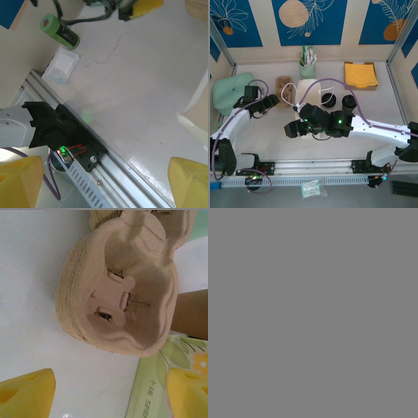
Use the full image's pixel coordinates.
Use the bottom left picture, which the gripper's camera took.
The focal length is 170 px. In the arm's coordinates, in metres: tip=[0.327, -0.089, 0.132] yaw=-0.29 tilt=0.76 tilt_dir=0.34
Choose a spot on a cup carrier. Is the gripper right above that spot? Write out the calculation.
Cup carrier: at (120, 296)
Where the gripper would land: (46, 344)
Error right in the image ≈ 0.064 m
Error up in the image ≈ 0.050 m
Image right, in the arm's axes = (cos(yaw), sin(yaw)) = (cos(-0.29), sin(-0.29)) = (0.958, -0.286)
Image up, in the arm's axes = (-sin(yaw), cos(yaw)) = (0.286, 0.958)
Move = error right * image right + error up * image up = 0.064 * (0.958, -0.286) + 0.050 * (0.286, 0.958) = (0.076, 0.030) m
Goal = tip + move = (0.327, -0.089) + (0.076, 0.030) = (0.403, -0.059) m
Distance to move = sqrt(0.076^2 + 0.030^2) = 0.082 m
Lined up (within 0.02 m)? 0.082 >= 0.02, so no
